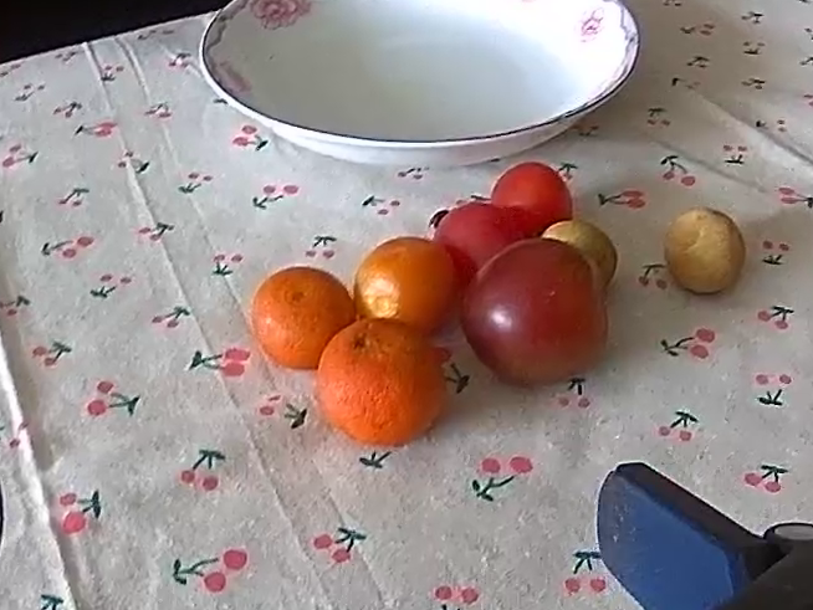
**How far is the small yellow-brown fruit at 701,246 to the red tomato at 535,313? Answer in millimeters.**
72 millimeters

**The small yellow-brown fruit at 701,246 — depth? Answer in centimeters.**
27 centimeters

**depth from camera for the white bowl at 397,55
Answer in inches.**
16 inches

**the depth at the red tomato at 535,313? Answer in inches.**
10 inches

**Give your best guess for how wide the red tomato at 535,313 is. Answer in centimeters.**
4 centimeters

